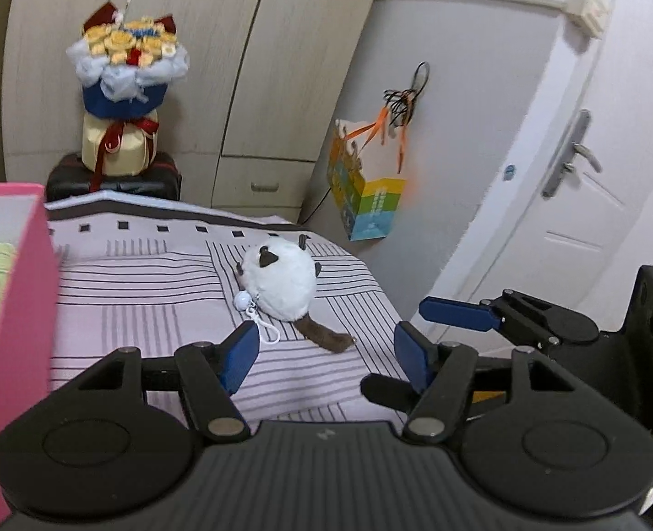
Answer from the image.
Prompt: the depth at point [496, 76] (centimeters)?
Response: 53.6 cm

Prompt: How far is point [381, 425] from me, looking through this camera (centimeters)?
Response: 6.2 cm

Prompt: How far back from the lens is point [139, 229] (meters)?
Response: 0.379 m

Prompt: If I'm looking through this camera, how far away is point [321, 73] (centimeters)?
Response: 93.7 cm

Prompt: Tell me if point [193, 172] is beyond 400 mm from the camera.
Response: yes

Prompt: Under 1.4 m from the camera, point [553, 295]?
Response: yes

